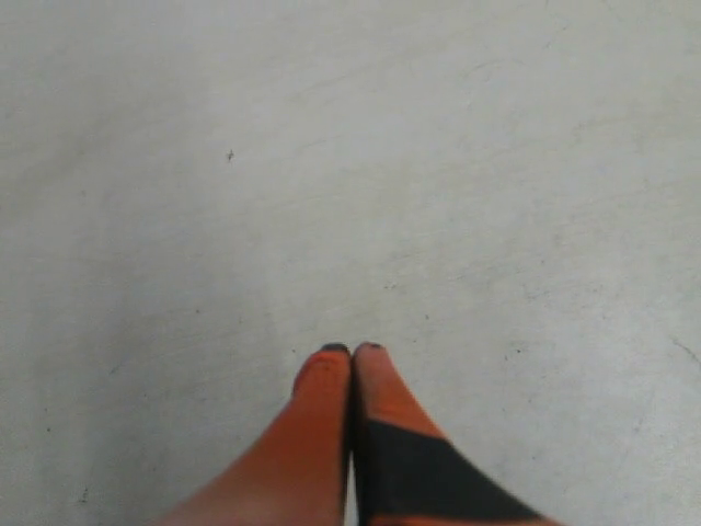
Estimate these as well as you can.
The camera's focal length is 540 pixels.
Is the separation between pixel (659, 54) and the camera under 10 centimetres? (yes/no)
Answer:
No.
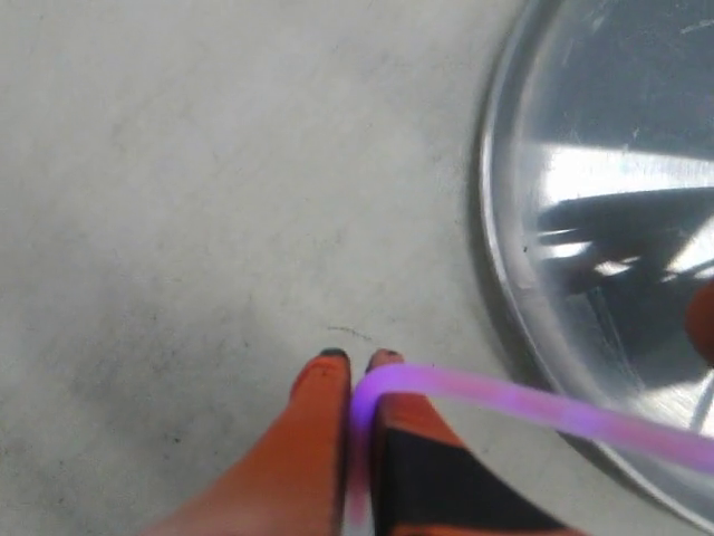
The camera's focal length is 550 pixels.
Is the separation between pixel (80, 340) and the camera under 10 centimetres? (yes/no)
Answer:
No.
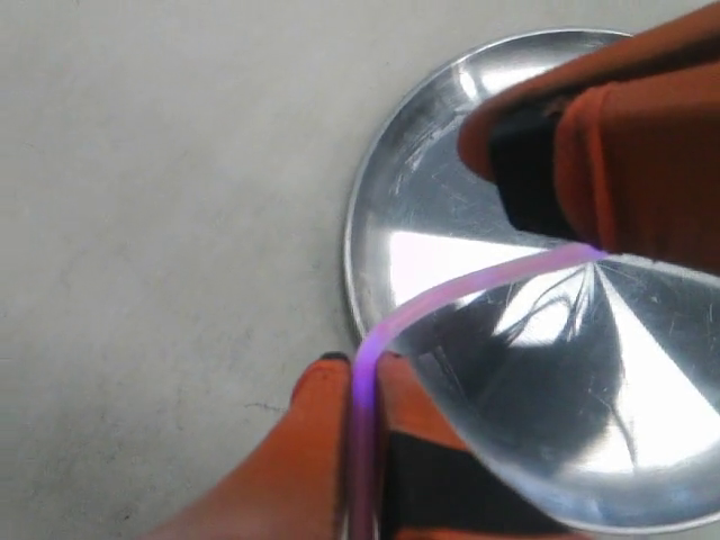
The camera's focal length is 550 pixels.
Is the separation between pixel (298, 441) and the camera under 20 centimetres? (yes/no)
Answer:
Yes.
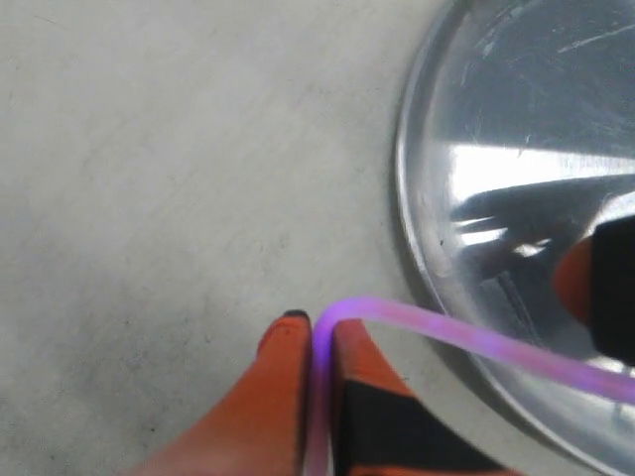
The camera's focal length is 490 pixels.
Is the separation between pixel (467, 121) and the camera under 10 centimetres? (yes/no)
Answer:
No.
